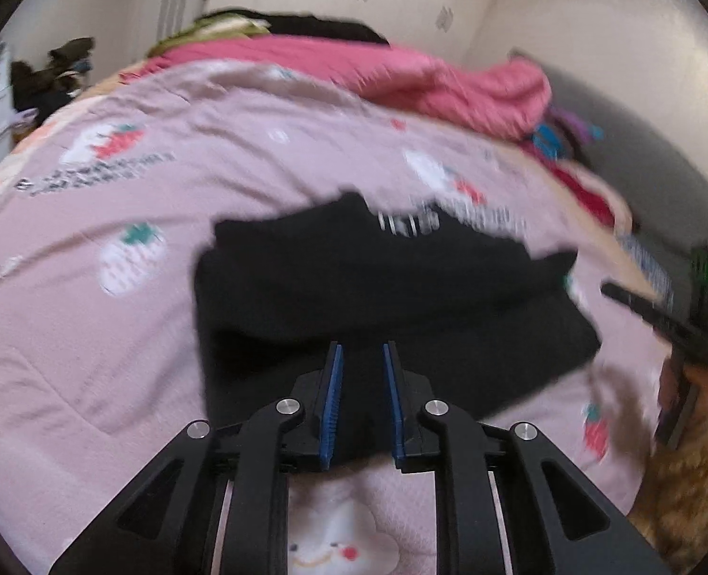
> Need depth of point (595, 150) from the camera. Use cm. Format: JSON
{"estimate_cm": 99.2}
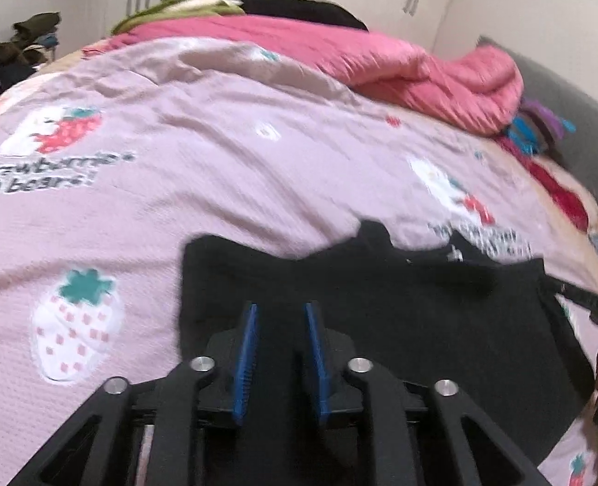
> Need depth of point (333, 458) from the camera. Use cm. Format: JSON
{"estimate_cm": 9.9}
